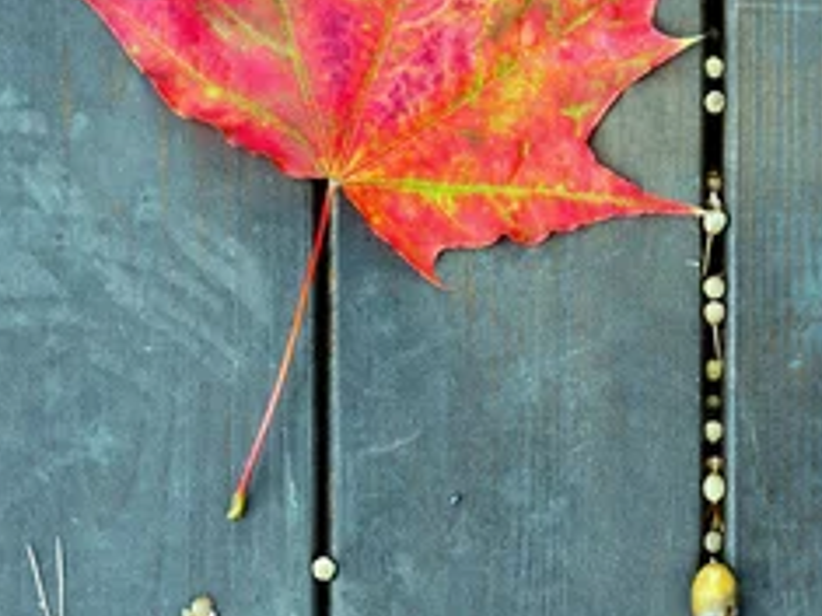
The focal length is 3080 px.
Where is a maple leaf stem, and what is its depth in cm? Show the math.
Position in the image: (285, 358)
Edge pixels: (236, 519), (334, 183)
Apparent size = √((334 - 236)² + (519 - 183)²) = 350 px
Real size ≈ 8.5 cm
Distance from the camera = focal length · real size / apparent size = 3080 · 8.5 / 350 = 74.8 cm
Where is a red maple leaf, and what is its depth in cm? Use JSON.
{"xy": [383, 19], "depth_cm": 72.5}
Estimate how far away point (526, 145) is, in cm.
73.4
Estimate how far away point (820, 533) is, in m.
0.75
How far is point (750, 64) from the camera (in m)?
0.75
